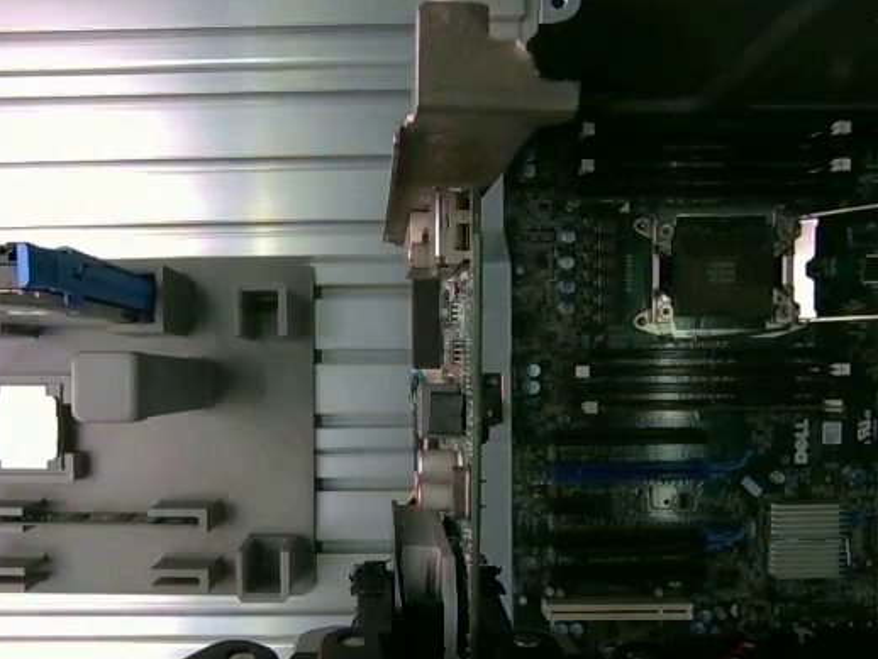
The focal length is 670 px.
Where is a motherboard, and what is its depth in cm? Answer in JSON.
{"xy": [724, 271], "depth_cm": 38.6}
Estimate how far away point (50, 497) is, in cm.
41.2
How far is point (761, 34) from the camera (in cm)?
29.1
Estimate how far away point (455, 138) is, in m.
0.11
